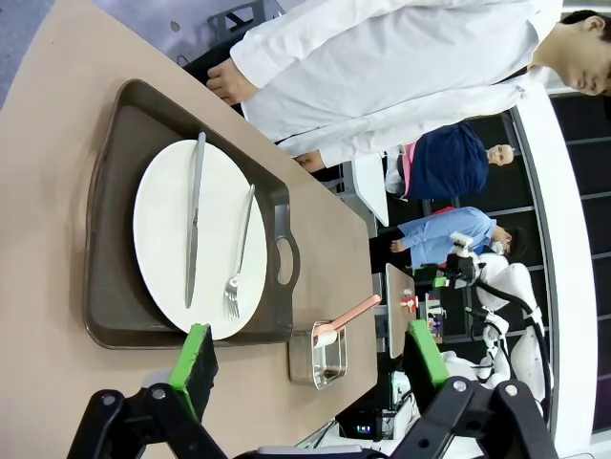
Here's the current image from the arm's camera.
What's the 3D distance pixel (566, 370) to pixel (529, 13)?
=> 473.5 centimeters
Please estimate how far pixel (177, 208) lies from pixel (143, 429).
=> 33.4 centimeters
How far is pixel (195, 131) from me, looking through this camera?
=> 43.4 centimeters
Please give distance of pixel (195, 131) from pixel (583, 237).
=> 510.6 centimeters
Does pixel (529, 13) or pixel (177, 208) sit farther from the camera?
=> pixel (529, 13)
